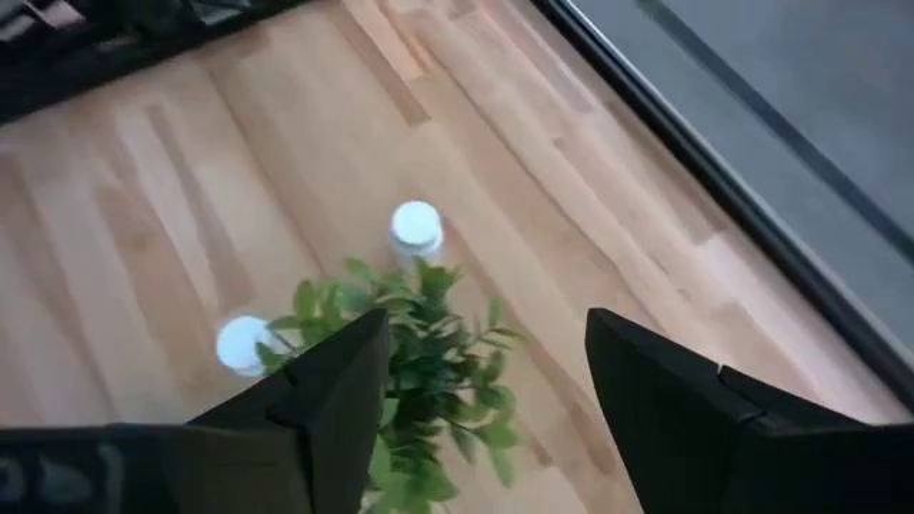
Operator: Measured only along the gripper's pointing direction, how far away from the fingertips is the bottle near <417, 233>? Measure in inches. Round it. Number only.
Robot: 9
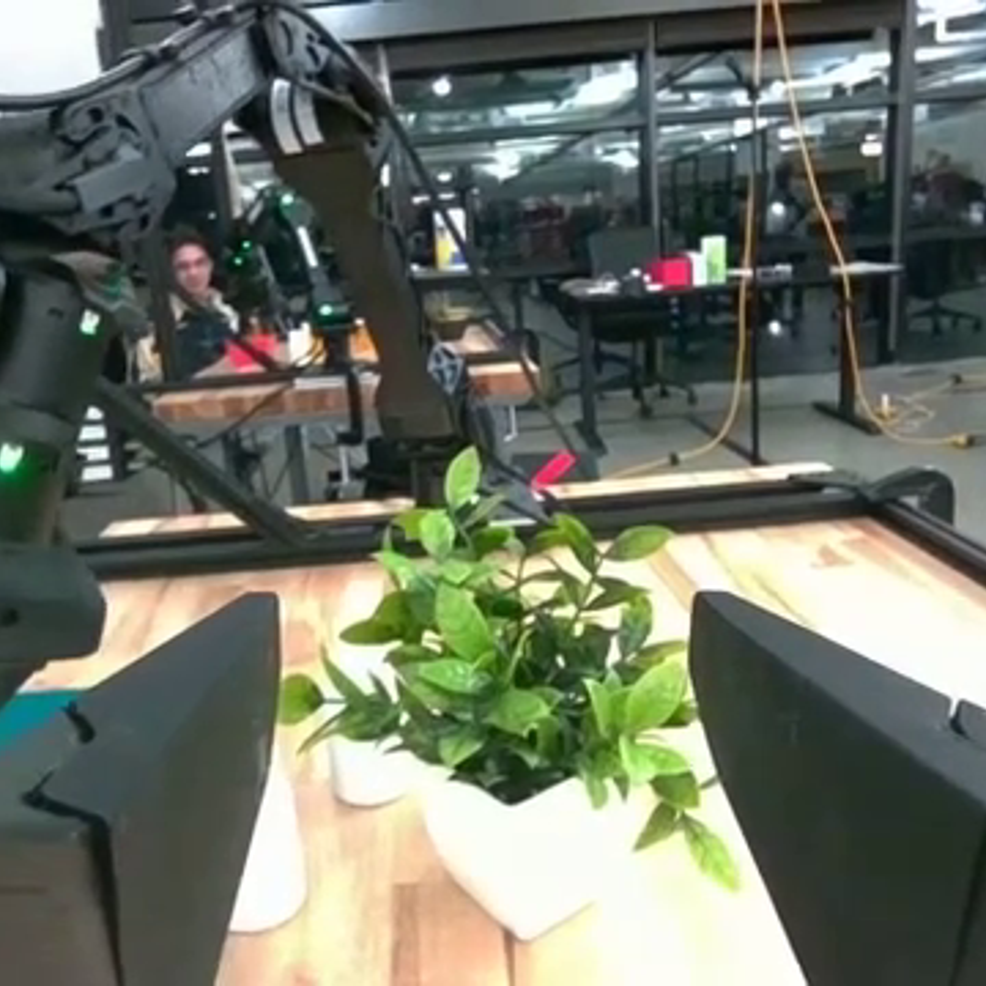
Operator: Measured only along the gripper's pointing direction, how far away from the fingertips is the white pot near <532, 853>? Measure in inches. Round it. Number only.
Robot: 6
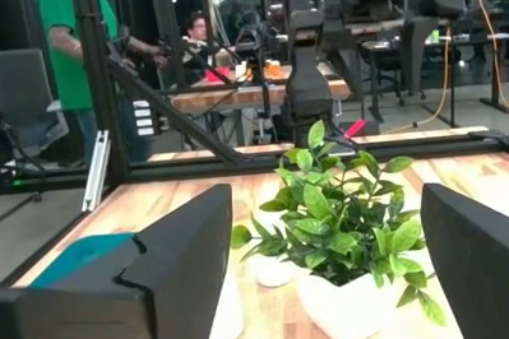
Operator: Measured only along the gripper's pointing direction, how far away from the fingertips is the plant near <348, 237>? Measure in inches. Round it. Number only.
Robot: 6
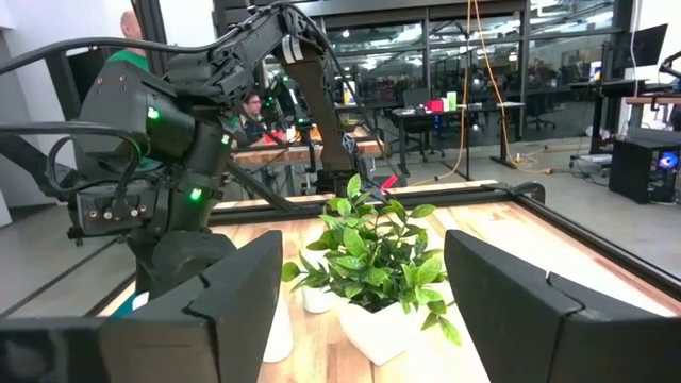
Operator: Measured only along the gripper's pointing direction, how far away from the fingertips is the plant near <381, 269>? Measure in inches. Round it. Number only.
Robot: 7
